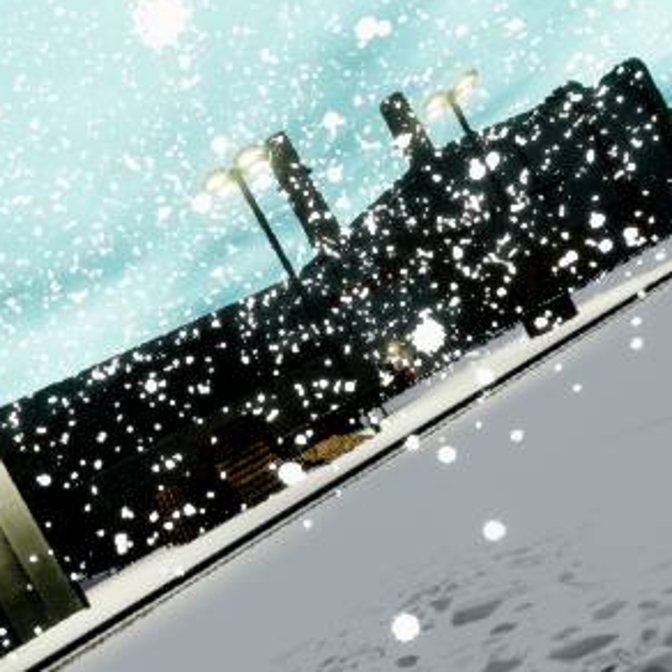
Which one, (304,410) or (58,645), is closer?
(58,645)

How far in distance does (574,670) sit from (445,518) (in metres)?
5.17

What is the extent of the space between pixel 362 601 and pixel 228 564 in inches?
313

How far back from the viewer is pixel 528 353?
82.3ft

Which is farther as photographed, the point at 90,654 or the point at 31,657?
the point at 31,657

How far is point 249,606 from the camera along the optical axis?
9.68 metres

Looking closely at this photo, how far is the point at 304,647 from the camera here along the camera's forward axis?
6678 millimetres

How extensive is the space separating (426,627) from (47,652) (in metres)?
10.9

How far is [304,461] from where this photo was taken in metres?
23.7

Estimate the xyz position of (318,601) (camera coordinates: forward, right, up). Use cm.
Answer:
(813, -19, -305)

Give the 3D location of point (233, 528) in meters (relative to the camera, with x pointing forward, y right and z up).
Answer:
(18.81, -2.70, -5.11)

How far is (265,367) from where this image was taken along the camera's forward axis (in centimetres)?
3901

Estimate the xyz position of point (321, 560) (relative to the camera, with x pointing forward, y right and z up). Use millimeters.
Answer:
(10424, -218, -3275)

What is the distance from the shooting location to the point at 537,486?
8624mm

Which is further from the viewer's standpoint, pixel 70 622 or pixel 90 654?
pixel 70 622

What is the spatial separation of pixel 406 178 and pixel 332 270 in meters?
15.8

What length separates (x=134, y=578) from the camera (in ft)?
63.0

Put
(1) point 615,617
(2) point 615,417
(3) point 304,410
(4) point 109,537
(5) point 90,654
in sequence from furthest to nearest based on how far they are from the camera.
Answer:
(3) point 304,410 → (4) point 109,537 → (5) point 90,654 → (2) point 615,417 → (1) point 615,617

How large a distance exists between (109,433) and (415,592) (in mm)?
31257

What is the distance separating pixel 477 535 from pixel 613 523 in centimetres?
182

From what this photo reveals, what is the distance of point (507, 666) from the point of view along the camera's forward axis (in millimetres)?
4442

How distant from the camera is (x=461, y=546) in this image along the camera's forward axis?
25.1 feet

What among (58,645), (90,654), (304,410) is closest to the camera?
(90,654)
